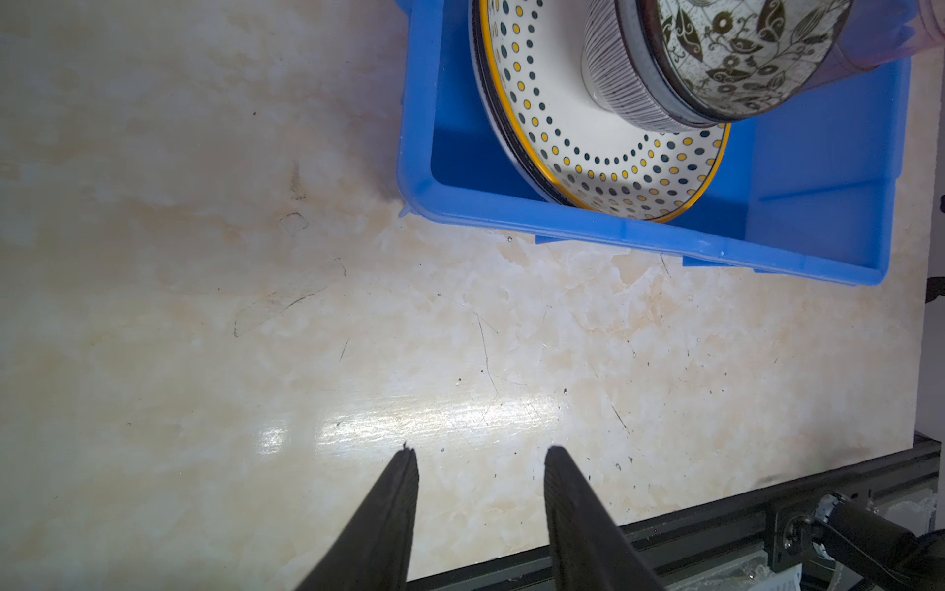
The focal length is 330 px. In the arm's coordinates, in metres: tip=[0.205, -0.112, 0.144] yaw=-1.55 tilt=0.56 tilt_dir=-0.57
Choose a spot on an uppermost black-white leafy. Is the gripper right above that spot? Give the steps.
Uppermost black-white leafy: at (736, 51)
Going straight down, the gripper lands at: (405, 361)
Error right in the picture ≈ 0.179 m
Error up in the picture ≈ 0.175 m
Picture right, in the arm's axes = (cos(yaw), sin(yaw)) = (cos(-1.55), sin(-1.55)) = (0.021, -1.000)
Picture up, in the arm's axes = (-sin(yaw), cos(yaw)) = (1.000, 0.021)
Move = error right × picture right + error up × picture up = 0.179 × (0.021, -1.000) + 0.175 × (1.000, 0.021) = (0.179, -0.175) m
New position = tip + move = (0.205, -0.112) + (0.179, -0.175) = (0.384, -0.287) m
Length of the move = √(0.179² + (-0.175)²) = 0.250 m
Lined up (within 0.02 m)? 0.250 ≥ 0.02, so no
